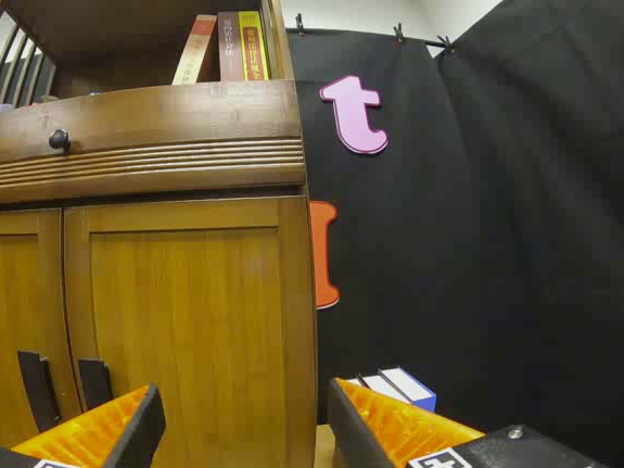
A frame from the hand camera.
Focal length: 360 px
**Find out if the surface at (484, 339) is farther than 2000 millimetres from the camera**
No

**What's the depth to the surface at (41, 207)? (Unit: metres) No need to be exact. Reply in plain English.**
In this image, the depth of the surface at (41, 207) is roughly 0.32 metres.

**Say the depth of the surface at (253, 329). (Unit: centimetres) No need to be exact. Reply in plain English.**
From the lens, the surface at (253, 329) is about 36 centimetres away.

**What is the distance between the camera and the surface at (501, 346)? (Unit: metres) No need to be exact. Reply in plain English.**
The surface at (501, 346) lies at roughly 0.92 metres from the camera.

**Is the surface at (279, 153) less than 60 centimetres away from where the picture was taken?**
Yes

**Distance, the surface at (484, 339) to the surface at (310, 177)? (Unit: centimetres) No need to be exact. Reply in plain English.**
The estimated distance from the surface at (310, 177) to the surface at (484, 339) is 81 centimetres.

